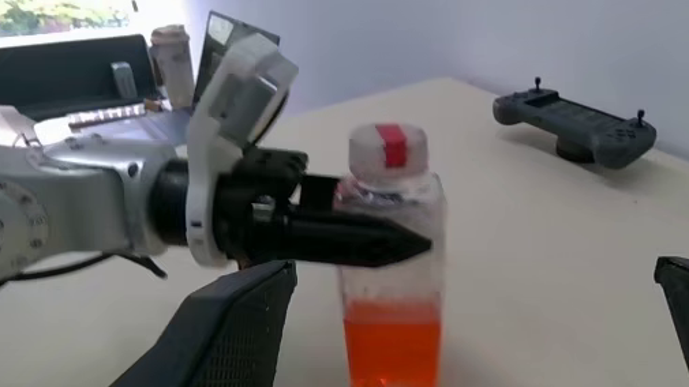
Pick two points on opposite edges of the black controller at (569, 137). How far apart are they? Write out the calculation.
Physical size ≈ 7.0 cm
Edge pixels: (563, 157), (580, 105)
Apparent size = √((580 - 563)² + (157 - 105)²) = 55 px
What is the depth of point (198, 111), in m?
0.261
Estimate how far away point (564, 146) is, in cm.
67.3
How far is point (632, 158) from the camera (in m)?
0.591
